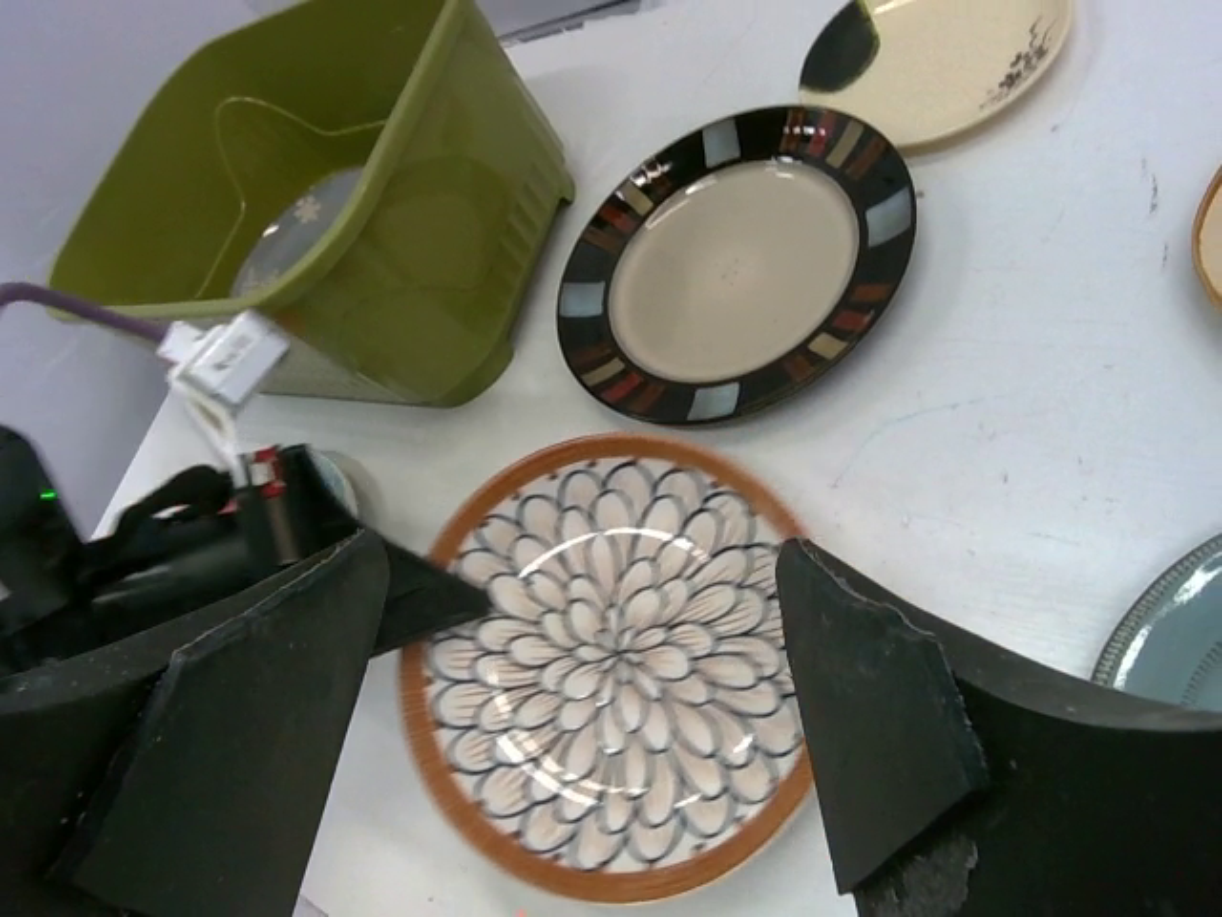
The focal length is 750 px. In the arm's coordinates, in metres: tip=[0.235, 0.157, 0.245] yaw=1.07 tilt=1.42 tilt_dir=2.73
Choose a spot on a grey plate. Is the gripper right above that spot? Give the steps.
Grey plate: pixel (1165, 650)
Spot straight below the gripper: (857, 733)
Gap right in the picture ≈ 0.119 m
Gap up in the picture ≈ 0.018 m
Picture right, in the arm's axes = (cos(yaw), sin(yaw)) = (cos(1.07), sin(1.07)) = (0.480, 0.877)
Picture up, in the arm's axes = (-sin(yaw), cos(yaw)) = (-0.877, 0.480)
Move = gap right × picture right + gap up × picture up = 0.119 × (0.480, 0.877) + 0.018 × (-0.877, 0.480) = (0.041, 0.113) m
Goal = tip + move = (0.235, 0.157) + (0.041, 0.113) = (0.276, 0.270) m
Distance to move = √(0.041² + 0.113²) = 0.120 m
Lined up (within 0.02 m)? 0.120 ≥ 0.02, so no
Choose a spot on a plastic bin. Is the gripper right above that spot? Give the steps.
Plastic bin: pixel (472, 128)
Spot straight below the gripper: (857, 733)
Gap right in the picture ≈ -0.146 m
Gap up in the picture ≈ 0.342 m
Picture right, in the arm's axes = (cos(yaw), sin(yaw)) = (cos(1.07), sin(1.07)) = (0.480, 0.877)
Picture up, in the arm's axes = (-sin(yaw), cos(yaw)) = (-0.877, 0.480)
Move = gap right × picture right + gap up × picture up = -0.146 × (0.480, 0.877) + 0.342 × (-0.877, 0.480) = (-0.370, 0.036) m
Goal = tip + move = (0.235, 0.157) + (-0.370, 0.036) = (-0.135, 0.193) m
Distance to move = √((-0.370)² + 0.036²) = 0.372 m
Lined up (within 0.02 m)? 0.372 ≥ 0.02, so no
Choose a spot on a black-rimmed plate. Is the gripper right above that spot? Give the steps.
Black-rimmed plate: pixel (739, 262)
Spot straight below the gripper: (857, 733)
Gap right in the picture ≈ -0.024 m
Gap up in the picture ≈ 0.271 m
Picture right, in the arm's axes = (cos(yaw), sin(yaw)) = (cos(1.07), sin(1.07)) = (0.480, 0.877)
Picture up, in the arm's axes = (-sin(yaw), cos(yaw)) = (-0.877, 0.480)
Move = gap right × picture right + gap up × picture up = -0.024 × (0.480, 0.877) + 0.271 × (-0.877, 0.480) = (-0.249, 0.109) m
Goal = tip + move = (0.235, 0.157) + (-0.249, 0.109) = (-0.014, 0.266) m
Distance to move = √((-0.249)² + 0.109²) = 0.272 m
Lined up (within 0.02 m)? 0.272 ≥ 0.02, so no
